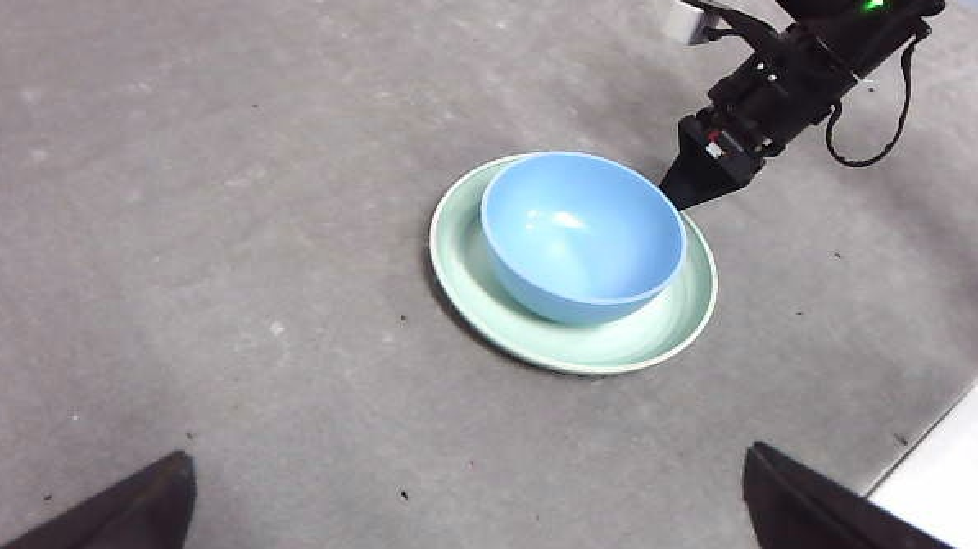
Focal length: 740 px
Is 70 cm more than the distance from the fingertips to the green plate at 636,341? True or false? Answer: true
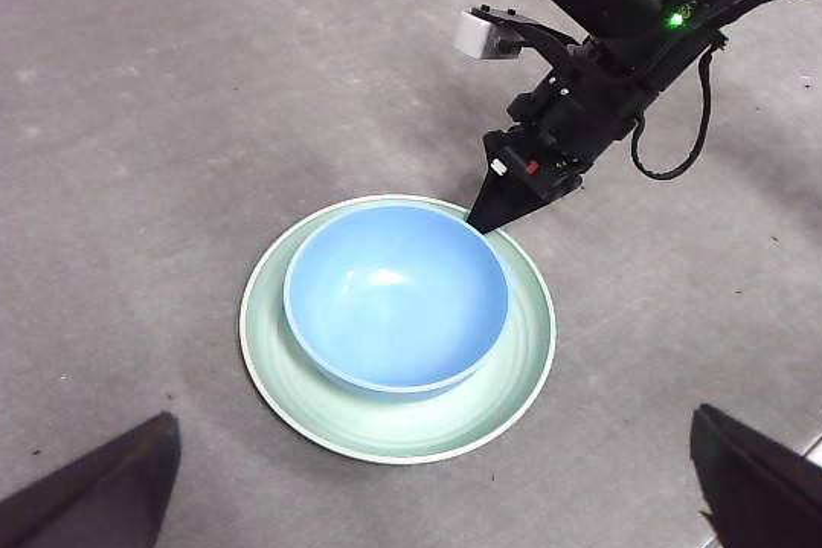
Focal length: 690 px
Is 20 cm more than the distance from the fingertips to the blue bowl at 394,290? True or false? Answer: false
